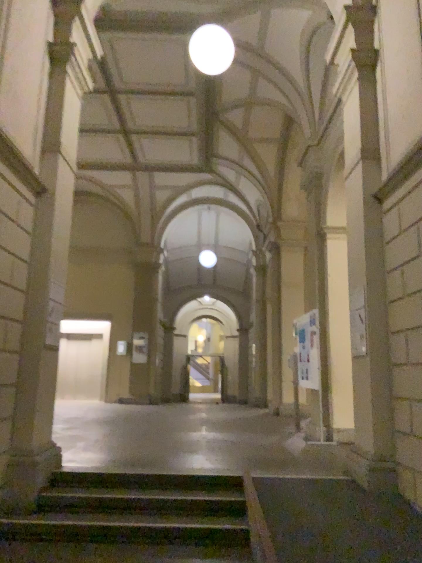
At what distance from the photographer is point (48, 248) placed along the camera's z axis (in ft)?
15.0

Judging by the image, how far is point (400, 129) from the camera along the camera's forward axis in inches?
169

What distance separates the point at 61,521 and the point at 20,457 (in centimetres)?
65

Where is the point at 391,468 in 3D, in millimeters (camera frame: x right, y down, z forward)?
(1577, 1679, 4090)

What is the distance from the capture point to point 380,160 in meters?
4.52

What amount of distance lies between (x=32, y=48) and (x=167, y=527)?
14.4ft

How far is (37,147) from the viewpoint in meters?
4.66

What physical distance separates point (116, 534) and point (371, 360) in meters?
2.69

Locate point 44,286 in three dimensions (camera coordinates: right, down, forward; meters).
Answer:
(-1.58, 0.10, 4.45)

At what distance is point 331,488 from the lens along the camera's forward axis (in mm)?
3945

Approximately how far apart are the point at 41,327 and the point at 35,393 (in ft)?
1.97

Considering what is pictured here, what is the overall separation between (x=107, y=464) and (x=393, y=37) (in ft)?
15.9

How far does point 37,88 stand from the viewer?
4590mm

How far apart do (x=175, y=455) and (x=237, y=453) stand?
0.65 meters

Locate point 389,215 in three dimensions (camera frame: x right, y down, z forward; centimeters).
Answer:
(165, -55, 434)

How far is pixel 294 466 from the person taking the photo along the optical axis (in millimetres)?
4473

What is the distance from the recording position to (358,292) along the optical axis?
480 centimetres

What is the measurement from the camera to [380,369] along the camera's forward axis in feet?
14.3
